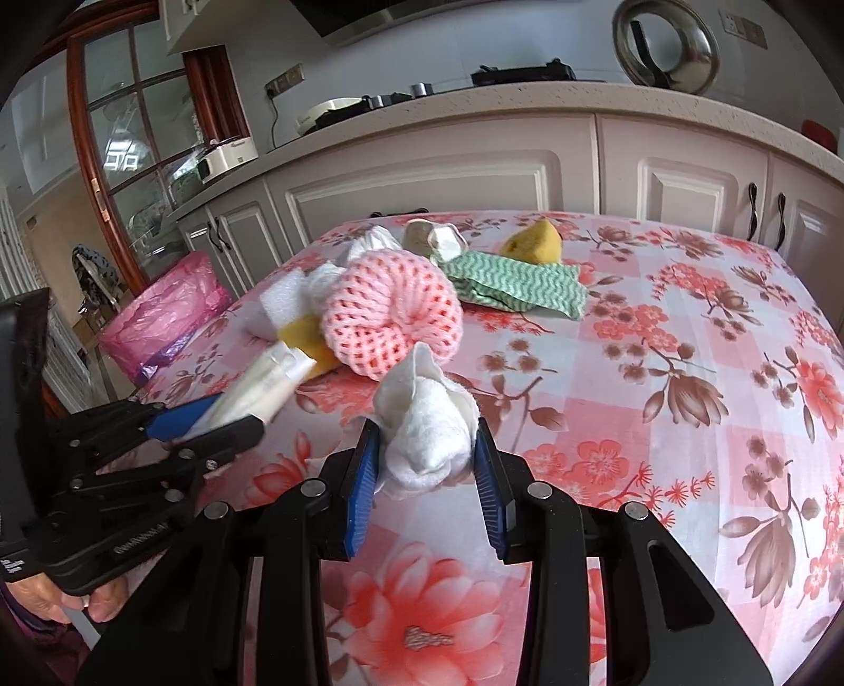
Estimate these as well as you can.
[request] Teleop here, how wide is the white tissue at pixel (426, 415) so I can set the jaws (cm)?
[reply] 3.6
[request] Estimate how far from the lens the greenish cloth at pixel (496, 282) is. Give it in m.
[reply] 0.247
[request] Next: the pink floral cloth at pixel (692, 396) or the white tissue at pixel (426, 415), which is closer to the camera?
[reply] white tissue
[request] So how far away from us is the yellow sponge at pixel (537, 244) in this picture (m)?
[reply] 0.246
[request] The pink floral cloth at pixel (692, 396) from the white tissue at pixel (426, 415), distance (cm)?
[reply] 18.1
